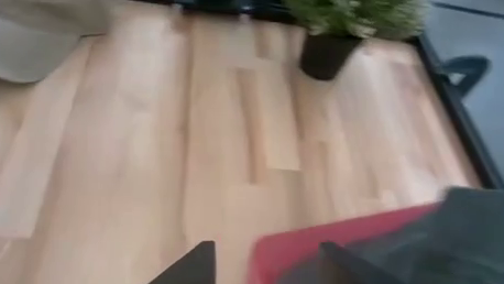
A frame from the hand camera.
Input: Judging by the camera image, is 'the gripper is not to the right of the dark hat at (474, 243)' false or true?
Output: True
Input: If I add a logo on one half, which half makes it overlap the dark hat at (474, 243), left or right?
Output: Right
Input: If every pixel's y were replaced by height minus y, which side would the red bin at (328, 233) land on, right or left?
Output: Right
